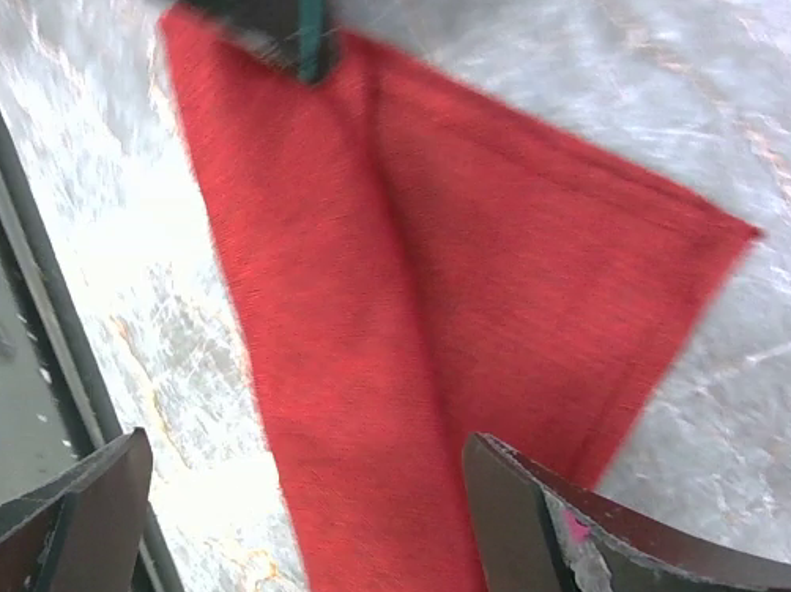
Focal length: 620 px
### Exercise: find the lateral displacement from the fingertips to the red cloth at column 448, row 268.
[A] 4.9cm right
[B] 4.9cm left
A

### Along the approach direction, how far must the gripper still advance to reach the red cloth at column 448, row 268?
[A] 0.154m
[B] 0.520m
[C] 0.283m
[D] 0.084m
D

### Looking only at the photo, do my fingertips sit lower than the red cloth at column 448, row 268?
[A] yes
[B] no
A

